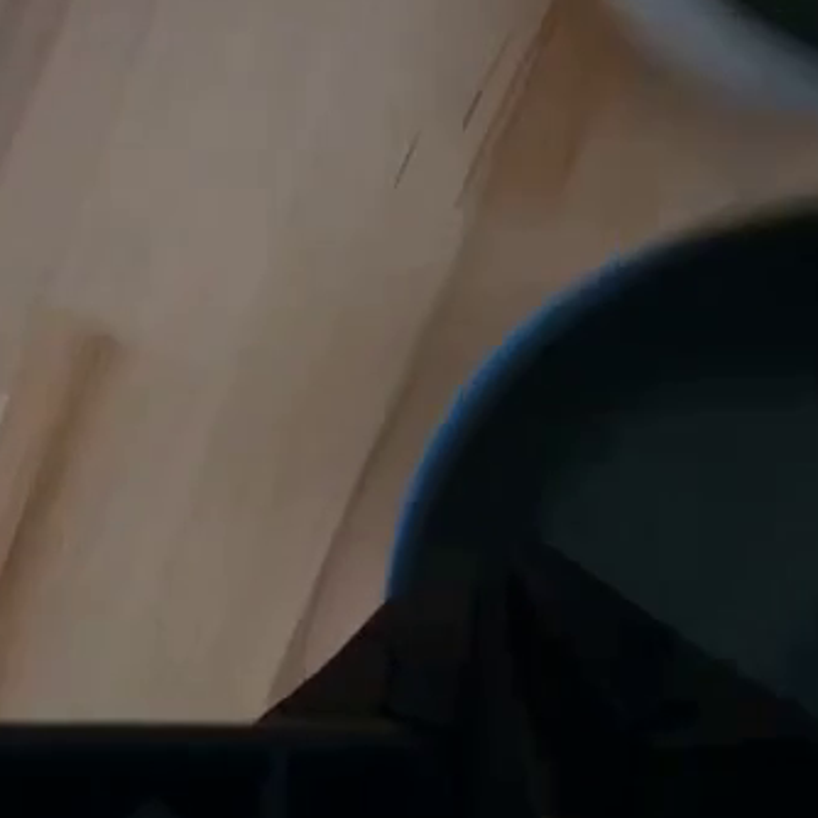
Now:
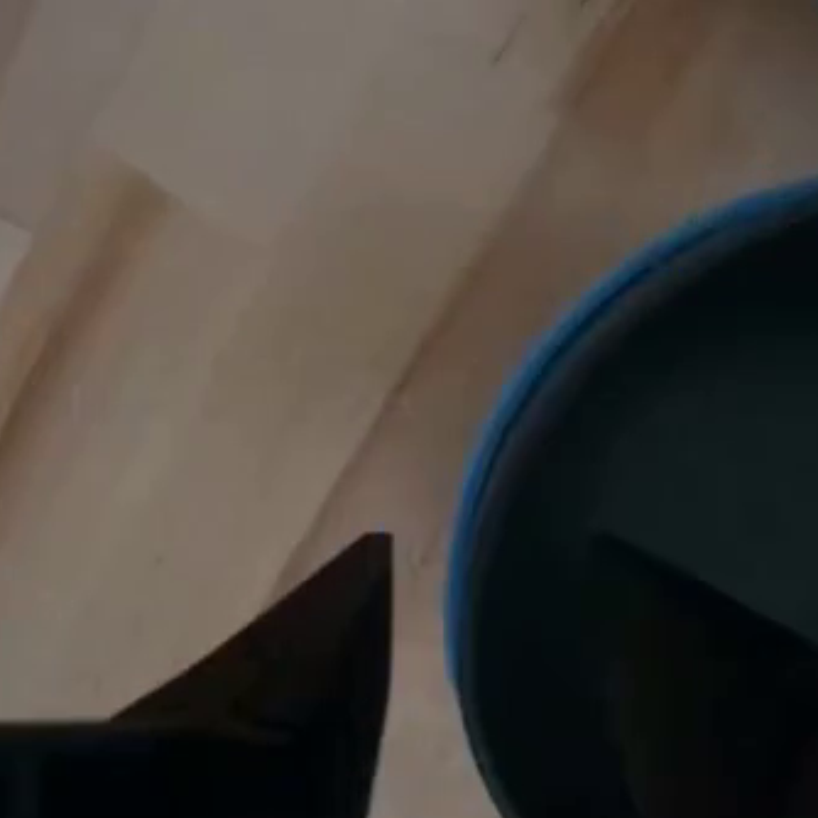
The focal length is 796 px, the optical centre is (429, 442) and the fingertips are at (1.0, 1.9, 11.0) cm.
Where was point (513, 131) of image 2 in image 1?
[428, 233]
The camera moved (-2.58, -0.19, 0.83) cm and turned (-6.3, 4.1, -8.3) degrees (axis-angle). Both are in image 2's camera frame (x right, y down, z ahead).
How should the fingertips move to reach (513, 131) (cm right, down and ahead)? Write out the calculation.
In image 1: (428, 233)
Lens distortion: small
Corrected for the turn = (428, 233) rotated by (6.3, -4.1, 8.3) degrees = (408, 134)
Shift in x = 408 - 513 = -105 px
Pixels from centre = 408 - 429 = -21 px
Depth = (focal length * move right - pixels from centre * move ahead) / shift = (796 * (-2.58) - (-21) * 0.83) / (-105) = (-2053.68 - (-17.43)) / (-105) = -2036.25 / (-105) = 19.4 cm
Right of the camera = (x - centre x) * depth / focal length = (513 - 429) * 19.4 / 796 = 2.0 cm
Down from the camera = (y - centre y) * depth / focal length = (131 - 442) * 19.4 / 796 = -7.6 cm
Offset = (right, down, depth) - fingertips = (2.0, -7.6, 19.4) - (1.0, 1.9, 11.0) = (1.0, -9.5, 8.4) cm
Between the fingers? no
